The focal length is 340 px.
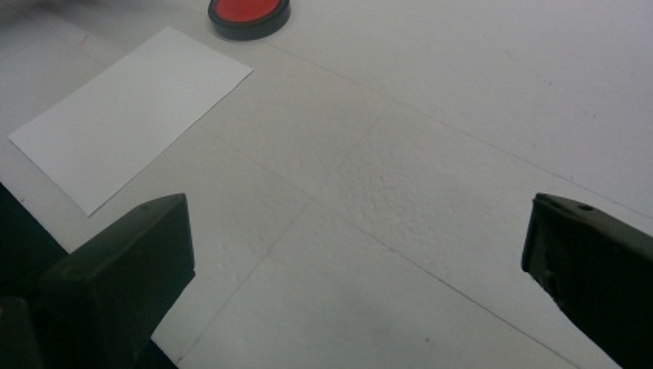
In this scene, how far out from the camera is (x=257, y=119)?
0.231 meters

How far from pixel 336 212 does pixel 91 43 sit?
0.266m

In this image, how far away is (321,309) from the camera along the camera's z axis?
0.167m

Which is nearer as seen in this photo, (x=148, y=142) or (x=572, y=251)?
(x=572, y=251)

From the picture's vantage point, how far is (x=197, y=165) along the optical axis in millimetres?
215

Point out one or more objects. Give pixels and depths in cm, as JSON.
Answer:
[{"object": "white paper sheet", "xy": [128, 113], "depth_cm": 24.2}]

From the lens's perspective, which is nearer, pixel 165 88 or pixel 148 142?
pixel 148 142

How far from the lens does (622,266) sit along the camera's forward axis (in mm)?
63

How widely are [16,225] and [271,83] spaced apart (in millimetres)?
185

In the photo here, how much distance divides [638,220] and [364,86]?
176mm

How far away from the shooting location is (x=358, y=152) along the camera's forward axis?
8.31 inches

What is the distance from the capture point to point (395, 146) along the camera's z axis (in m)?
0.211

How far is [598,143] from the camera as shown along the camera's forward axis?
0.202m

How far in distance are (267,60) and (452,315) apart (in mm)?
216

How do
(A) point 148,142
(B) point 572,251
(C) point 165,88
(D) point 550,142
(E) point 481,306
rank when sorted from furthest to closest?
(C) point 165,88, (A) point 148,142, (D) point 550,142, (E) point 481,306, (B) point 572,251

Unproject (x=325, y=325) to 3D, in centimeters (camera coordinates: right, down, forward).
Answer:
(0.0, 6.9, 16.3)

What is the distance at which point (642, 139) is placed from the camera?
20.1 centimetres

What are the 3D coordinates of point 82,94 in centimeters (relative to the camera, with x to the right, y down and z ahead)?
(-18.8, -6.9, 25.6)
